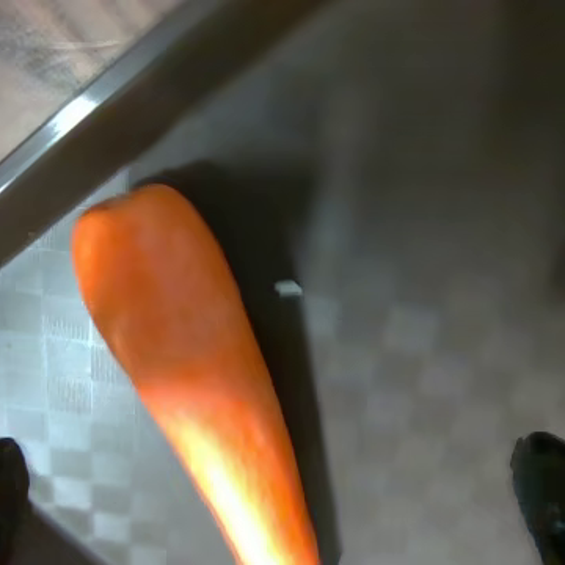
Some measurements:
Report the carrot at (157, 283)'s offset above or below the gripper's aim line in the gripper's own frame.
A) 0.026 meters down B) 0.026 meters up
B
In the direction the gripper is pointing, how far off is the carrot at (157, 283)?
0.023 meters
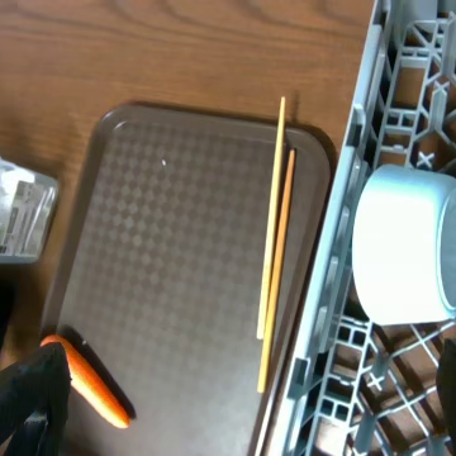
Report the carrot at (107, 411)'s offset above or below the gripper's aim line in the gripper's own frame.
A) 0.292 meters up B) 0.292 meters down
B
In the direction the gripper is pointing, how far off is the chopstick at (290, 166)?
A) 0.197 meters B) 0.328 meters C) 0.118 meters
B
